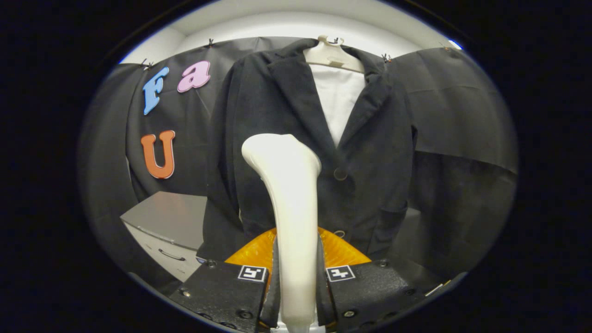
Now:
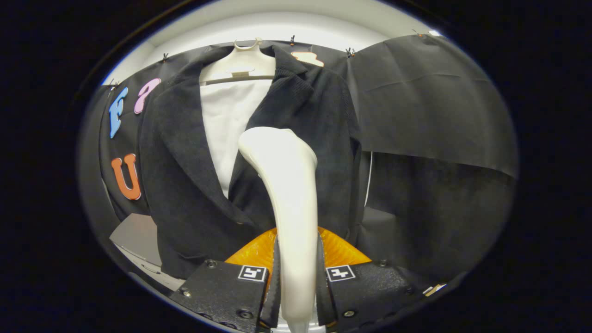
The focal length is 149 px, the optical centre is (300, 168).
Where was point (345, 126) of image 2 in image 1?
[408, 117]
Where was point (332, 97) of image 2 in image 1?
[400, 95]
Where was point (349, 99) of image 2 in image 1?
[408, 99]
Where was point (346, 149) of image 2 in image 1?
[410, 133]
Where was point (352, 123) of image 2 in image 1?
[411, 116]
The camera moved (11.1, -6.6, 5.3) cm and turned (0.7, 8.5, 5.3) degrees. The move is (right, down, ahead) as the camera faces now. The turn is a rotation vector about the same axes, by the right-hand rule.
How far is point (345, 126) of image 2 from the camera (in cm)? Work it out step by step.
In image 1: (408, 117)
Lens distortion: too large to triangulate
Estimated depth ≈ 20.9 cm
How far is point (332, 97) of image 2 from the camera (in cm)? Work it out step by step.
In image 1: (400, 95)
Lens distortion: too large to triangulate
Estimated depth ≈ 20.2 cm
